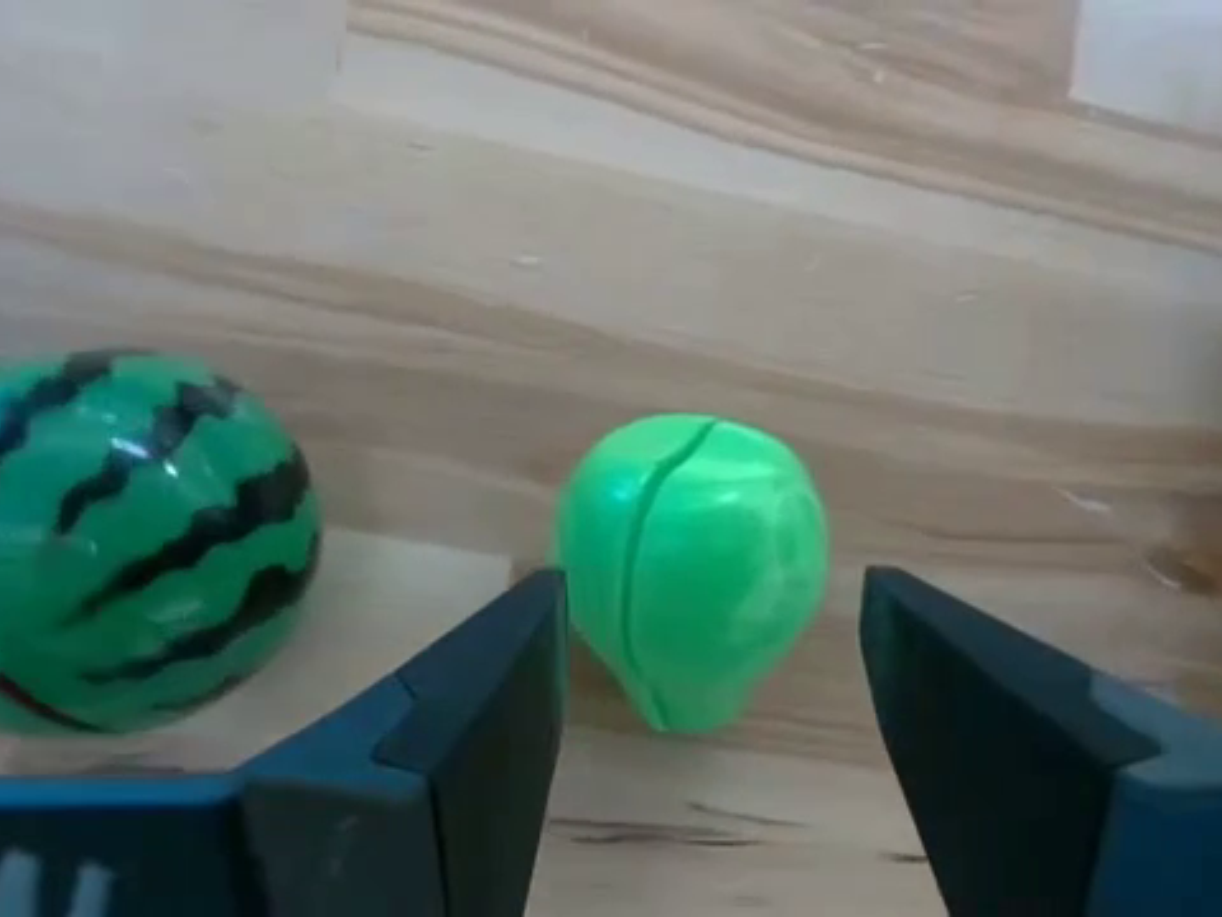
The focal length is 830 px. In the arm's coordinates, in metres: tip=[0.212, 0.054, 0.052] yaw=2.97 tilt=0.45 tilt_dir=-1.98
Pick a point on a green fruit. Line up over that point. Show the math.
Green fruit: pixel (696, 574)
Going straight down, the gripper lands at: (691, 591)
Gap right in the image ≈ 0.001 m
Gap up in the image ≈ 0.002 m
Image right, in the arm's axes = (cos(yaw), sin(yaw)) = (cos(2.97), sin(2.97)) = (-0.985, 0.171)
Image up, in the arm's axes = (-sin(yaw), cos(yaw)) = (-0.171, -0.985)
Move = gap right × image right + gap up × image up = 0.001 × (-0.985, 0.171) + 0.002 × (-0.171, -0.985) = (-0.001, -0.002) m
Goal = tip + move = (0.212, 0.054) + (-0.001, -0.002) = (0.211, 0.052) m
Length of the move = √((-0.001)² + (-0.002)²) = 0.002 m
Lined up already (within 0.02 m)? 0.002 < 0.02, so yes
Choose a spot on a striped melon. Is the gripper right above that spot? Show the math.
Striped melon: pixel (75, 541)
Going straight down, the gripper lands at: (691, 591)
Gap right in the image ≈ -0.090 m
Gap up in the image ≈ 0.008 m
Image right, in the arm's axes = (cos(yaw), sin(yaw)) = (cos(2.97), sin(2.97)) = (-0.985, 0.171)
Image up, in the arm's axes = (-sin(yaw), cos(yaw)) = (-0.171, -0.985)
Move = gap right × image right + gap up × image up = -0.090 × (-0.985, 0.171) + 0.008 × (-0.171, -0.985) = (0.087, -0.023) m
Goal = tip + move = (0.212, 0.054) + (0.087, -0.023) = (0.299, 0.031) m
Length of the move = √(0.087² + (-0.023)²) = 0.090 m
Lined up (within 0.02 m)? 0.090 ≥ 0.02, so no
